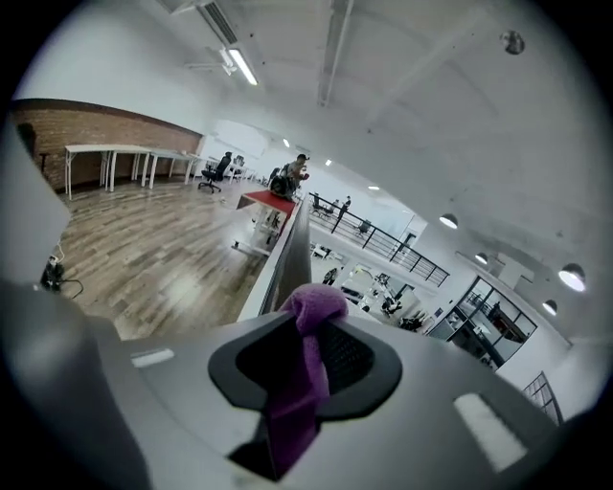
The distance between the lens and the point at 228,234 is 2.0 meters.
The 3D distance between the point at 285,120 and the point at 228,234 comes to 3.3 meters.
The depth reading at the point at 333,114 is 2.8 meters.
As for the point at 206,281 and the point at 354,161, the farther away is the point at 354,161.
